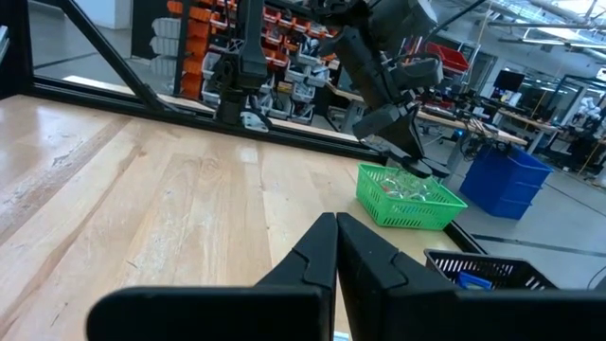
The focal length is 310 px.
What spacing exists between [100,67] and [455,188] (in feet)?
13.011

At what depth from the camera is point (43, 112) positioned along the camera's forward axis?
0.500 metres

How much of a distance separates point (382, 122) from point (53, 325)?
1.182ft

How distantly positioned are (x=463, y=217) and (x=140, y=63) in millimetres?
3701

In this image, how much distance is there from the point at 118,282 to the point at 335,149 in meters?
0.521

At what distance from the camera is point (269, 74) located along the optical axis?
2.185 metres

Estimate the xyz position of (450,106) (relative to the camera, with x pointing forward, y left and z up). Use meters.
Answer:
(2.966, -1.419, 0.635)

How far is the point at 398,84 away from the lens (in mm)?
422

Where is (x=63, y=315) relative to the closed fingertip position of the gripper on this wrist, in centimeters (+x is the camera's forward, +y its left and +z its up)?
(11.2, 18.6, -8.6)

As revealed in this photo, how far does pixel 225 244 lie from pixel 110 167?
208mm

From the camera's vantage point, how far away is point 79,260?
0.267m

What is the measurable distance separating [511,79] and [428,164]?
16.394 feet

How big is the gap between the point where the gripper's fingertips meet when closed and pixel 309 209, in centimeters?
34.8

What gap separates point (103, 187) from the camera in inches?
14.54

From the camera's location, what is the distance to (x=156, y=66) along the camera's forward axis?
2.393 m

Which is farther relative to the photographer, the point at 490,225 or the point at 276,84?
the point at 490,225

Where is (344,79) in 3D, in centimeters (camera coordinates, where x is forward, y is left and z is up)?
(219.7, -28.7, 66.5)

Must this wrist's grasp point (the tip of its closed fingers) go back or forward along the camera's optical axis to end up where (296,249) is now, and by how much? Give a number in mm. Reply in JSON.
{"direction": "back", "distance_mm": 34}

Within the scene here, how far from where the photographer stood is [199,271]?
294 mm

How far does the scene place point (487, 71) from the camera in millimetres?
4658

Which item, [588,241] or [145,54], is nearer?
[588,241]

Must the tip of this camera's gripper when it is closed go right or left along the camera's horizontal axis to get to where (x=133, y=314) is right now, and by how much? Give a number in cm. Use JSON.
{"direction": "left", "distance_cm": 3.1}

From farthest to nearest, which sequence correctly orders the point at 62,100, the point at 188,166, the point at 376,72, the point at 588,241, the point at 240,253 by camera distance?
the point at 588,241
the point at 62,100
the point at 188,166
the point at 376,72
the point at 240,253

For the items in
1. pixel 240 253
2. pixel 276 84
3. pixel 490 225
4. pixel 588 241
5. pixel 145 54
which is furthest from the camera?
pixel 145 54

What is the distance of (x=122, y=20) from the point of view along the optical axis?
13.738 ft

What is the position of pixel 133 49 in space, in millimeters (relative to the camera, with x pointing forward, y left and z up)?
(3481, 1946, 1398)

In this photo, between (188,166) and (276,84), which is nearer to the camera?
(188,166)
